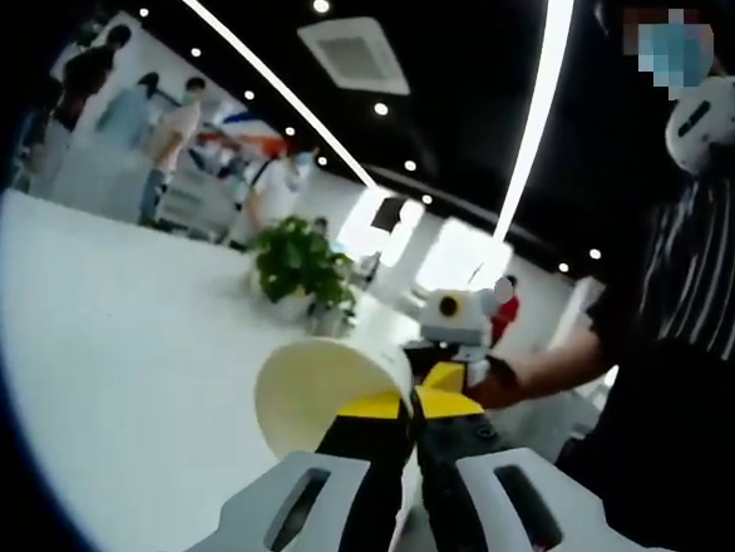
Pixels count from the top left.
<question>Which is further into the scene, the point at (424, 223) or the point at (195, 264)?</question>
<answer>The point at (424, 223).</answer>
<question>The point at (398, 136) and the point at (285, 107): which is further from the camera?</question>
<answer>The point at (285, 107).</answer>
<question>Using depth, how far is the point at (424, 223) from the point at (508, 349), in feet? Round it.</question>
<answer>About 11 ft.</answer>
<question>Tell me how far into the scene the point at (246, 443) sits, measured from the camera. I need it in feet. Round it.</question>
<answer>About 1 ft.</answer>
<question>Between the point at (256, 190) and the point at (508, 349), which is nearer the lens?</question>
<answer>The point at (256, 190).</answer>
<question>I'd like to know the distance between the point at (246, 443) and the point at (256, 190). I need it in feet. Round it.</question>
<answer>About 5 ft.</answer>
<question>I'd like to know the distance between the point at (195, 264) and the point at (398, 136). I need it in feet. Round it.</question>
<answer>About 13 ft.</answer>
